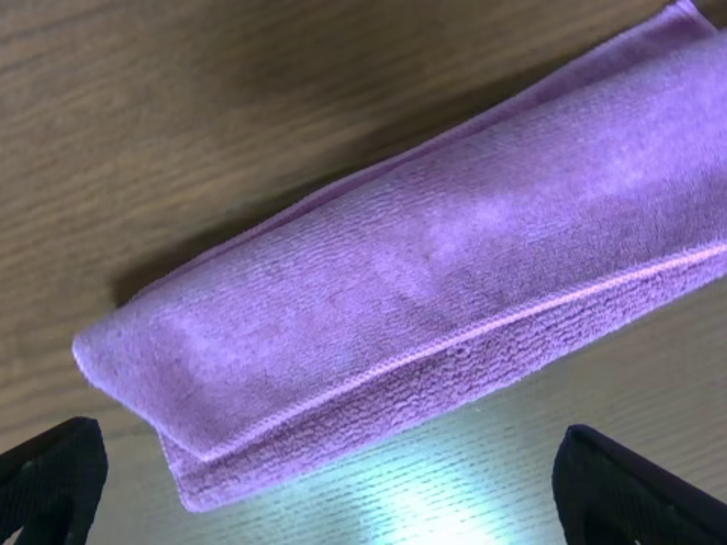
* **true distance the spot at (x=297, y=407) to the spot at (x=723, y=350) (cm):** 19.3
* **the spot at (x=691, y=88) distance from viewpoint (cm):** 19.5
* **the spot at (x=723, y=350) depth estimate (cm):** 23.3
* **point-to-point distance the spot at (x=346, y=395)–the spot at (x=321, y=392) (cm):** 1.1
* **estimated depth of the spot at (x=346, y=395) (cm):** 21.1
